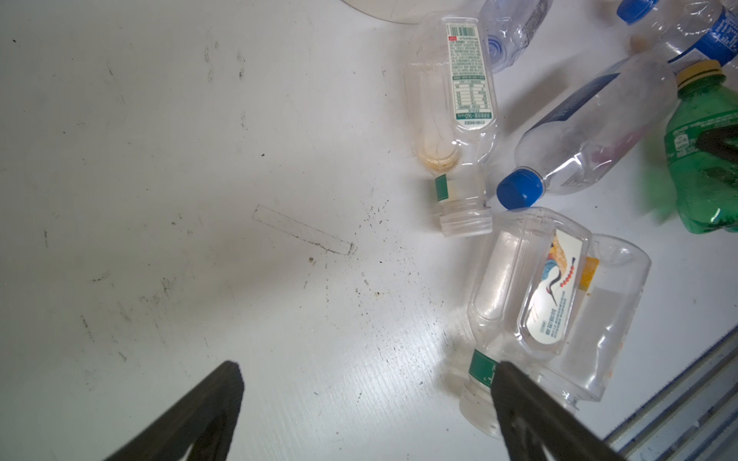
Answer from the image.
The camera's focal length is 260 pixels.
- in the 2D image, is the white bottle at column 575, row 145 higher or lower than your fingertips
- higher
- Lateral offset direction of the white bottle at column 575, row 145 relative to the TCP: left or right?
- right
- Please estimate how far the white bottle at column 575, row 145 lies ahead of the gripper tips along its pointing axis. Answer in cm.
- 14.6 centimeters
